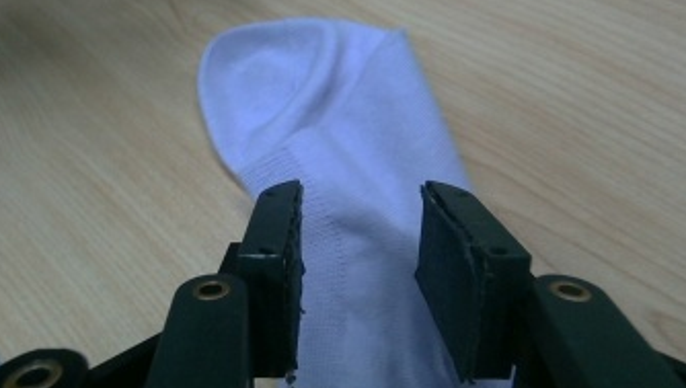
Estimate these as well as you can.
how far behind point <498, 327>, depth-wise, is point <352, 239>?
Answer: approximately 3.4 cm
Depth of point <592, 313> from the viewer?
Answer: approximately 6.5 cm
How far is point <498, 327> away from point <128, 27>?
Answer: approximately 18.5 cm
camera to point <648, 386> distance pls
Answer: approximately 5.2 cm
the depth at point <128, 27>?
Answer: approximately 18.4 cm
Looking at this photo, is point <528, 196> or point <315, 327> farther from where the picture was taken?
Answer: point <528, 196>
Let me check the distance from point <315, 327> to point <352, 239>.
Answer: approximately 2.2 cm
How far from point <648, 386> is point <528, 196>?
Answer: approximately 9.6 cm
